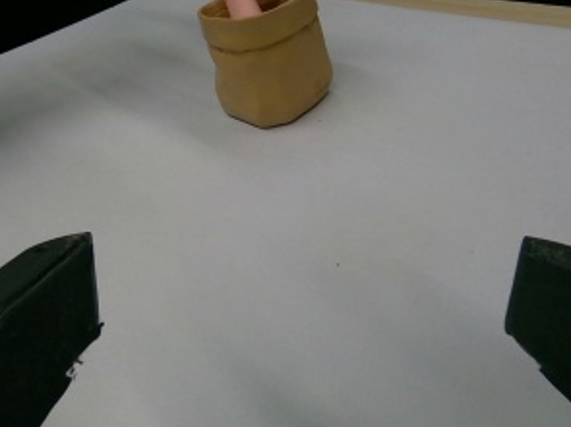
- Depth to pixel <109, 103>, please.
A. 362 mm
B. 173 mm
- A. 362 mm
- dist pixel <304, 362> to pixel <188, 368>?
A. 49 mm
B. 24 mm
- A. 49 mm
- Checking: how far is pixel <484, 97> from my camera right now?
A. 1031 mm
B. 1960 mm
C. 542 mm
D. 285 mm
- D. 285 mm
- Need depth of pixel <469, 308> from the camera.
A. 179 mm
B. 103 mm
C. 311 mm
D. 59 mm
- A. 179 mm
